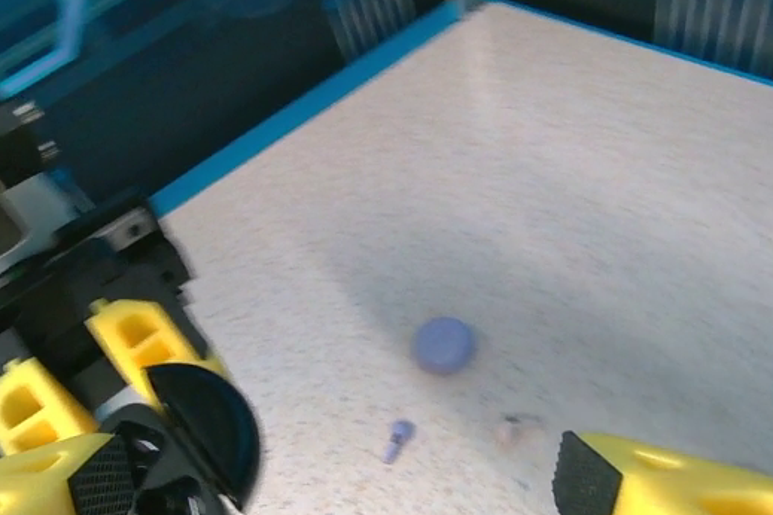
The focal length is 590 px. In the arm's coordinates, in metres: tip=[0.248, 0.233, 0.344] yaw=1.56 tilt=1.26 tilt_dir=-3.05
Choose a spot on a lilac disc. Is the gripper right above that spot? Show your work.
Lilac disc: pixel (444, 344)
Where the gripper would land: below the picture
Gap right in the picture ~ -0.010 m
Gap up in the picture ~ 0.234 m
Picture right, in the arm's axes = (cos(yaw), sin(yaw)) = (cos(1.56), sin(1.56)) = (0.011, 1.000)
Picture up, in the arm's axes = (-sin(yaw), cos(yaw)) = (-1.000, 0.011)
Move = gap right * picture right + gap up * picture up = -0.010 * (0.011, 1.000) + 0.234 * (-1.000, 0.011) = (-0.234, -0.007) m
Target = tip + move = (0.248, 0.233) + (-0.234, -0.007) = (0.014, 0.226) m
Distance to move = sqrt((-0.234)**2 + (-0.007)**2) = 0.234 m
Lined up (within 0.02 m)? 0.234 >= 0.02, so no
